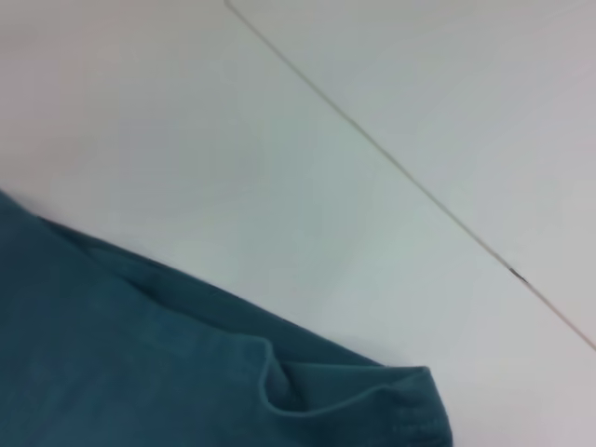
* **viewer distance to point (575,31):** 492 mm.
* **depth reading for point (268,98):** 362 mm.
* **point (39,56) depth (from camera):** 327 mm.
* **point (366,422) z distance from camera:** 282 mm.
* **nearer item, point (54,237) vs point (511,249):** Point (54,237).
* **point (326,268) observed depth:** 318 mm.
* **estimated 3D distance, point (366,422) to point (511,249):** 154 mm.
